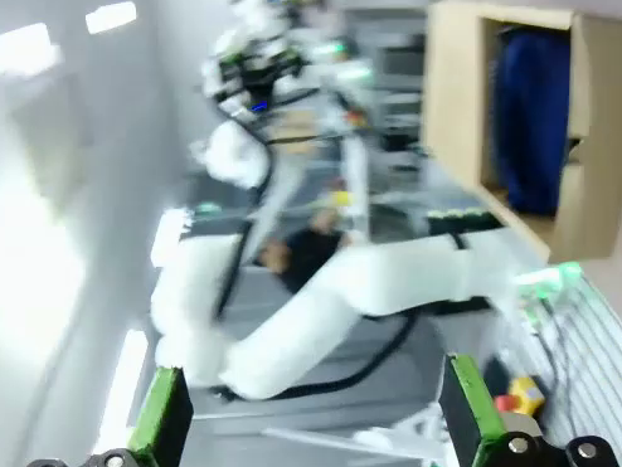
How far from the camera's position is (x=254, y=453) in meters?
3.044

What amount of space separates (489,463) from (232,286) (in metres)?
0.768

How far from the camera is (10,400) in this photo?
5.299ft

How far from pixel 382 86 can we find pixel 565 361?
5.555 ft

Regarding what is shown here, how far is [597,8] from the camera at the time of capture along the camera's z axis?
1.177 feet

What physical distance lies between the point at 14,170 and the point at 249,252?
1.757 m

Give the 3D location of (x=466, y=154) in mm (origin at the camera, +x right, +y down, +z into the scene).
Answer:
(204, -105, 574)

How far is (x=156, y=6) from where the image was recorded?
166.79 inches

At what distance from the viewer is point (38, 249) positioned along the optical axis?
208.1 centimetres

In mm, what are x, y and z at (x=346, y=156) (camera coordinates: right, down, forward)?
(198, -421, 2493)

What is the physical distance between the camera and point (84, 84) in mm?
2812

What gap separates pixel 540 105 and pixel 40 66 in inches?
105.40

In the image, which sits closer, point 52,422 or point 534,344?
point 534,344

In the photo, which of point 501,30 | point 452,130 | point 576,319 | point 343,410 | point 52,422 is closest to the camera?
point 501,30

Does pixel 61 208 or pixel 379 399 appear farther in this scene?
pixel 379 399

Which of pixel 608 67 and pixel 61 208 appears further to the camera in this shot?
pixel 61 208

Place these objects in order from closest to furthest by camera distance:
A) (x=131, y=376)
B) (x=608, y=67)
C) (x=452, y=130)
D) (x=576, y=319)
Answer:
(x=608, y=67) → (x=452, y=130) → (x=576, y=319) → (x=131, y=376)

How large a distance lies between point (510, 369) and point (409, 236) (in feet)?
6.203

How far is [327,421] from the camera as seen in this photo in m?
3.260

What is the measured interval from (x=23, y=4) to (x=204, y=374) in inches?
97.20

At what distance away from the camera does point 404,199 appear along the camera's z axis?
8.032 ft

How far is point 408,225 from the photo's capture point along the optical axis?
9.044ft

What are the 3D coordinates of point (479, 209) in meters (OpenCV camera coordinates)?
(0.924, -0.137, 2.415)
